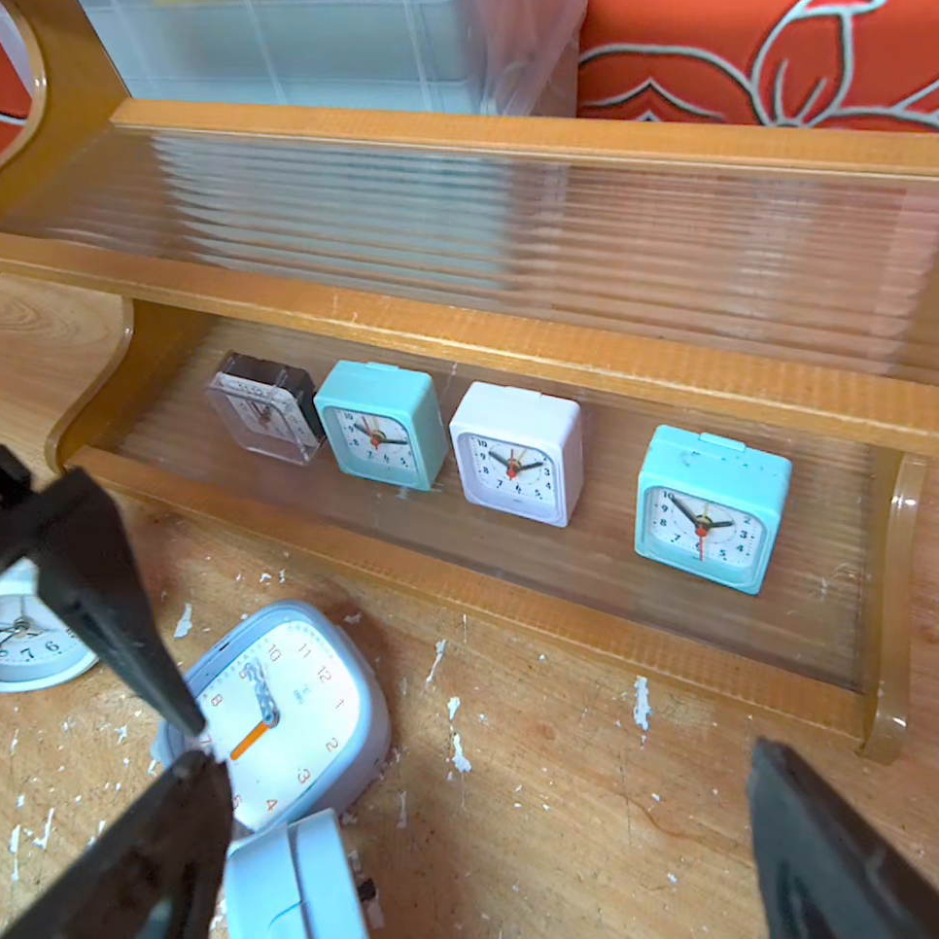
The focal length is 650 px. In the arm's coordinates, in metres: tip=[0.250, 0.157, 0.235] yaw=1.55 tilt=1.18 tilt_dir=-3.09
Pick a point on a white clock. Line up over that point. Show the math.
White clock: pixel (20, 654)
Where the gripper would land: (580, 933)
Error right in the picture ≈ -0.285 m
Error up in the picture ≈ 0.109 m
Picture right, in the arm's axes = (cos(yaw), sin(yaw)) = (cos(1.55), sin(1.55)) = (0.021, 1.000)
Picture up, in the arm's axes = (-sin(yaw), cos(yaw)) = (-1.000, 0.021)
Move = error right × picture right + error up × picture up = -0.285 × (0.021, 1.000) + 0.109 × (-1.000, 0.021) = (-0.115, -0.283) m
Goal = tip + move = (0.250, 0.157) + (-0.115, -0.283) = (0.135, -0.126) m
Distance to move = √((-0.115)² + (-0.283)²) = 0.305 m
Lined up to begin with (within 0.02 m)? 0.305 ≥ 0.02, so no
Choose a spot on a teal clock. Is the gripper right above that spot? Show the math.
Teal clock: pixel (713, 488)
Where the gripper would land: (580, 933)
Error right in the picture ≈ 0.073 m
Error up in the picture ≈ 0.139 m
Picture right, in the arm's axes = (cos(yaw), sin(yaw)) = (cos(1.55), sin(1.55)) = (0.021, 1.000)
Picture up, in the arm's axes = (-sin(yaw), cos(yaw)) = (-1.000, 0.021)
Move = error right × picture right + error up × picture up = 0.073 × (0.021, 1.000) + 0.139 × (-1.000, 0.021) = (-0.137, 0.076) m
Goal = tip + move = (0.250, 0.157) + (-0.137, 0.076) = (0.113, 0.233) m
Distance to move = √((-0.137)² + 0.076²) = 0.157 m
Lined up (within 0.02 m)? 0.157 ≥ 0.02, so no
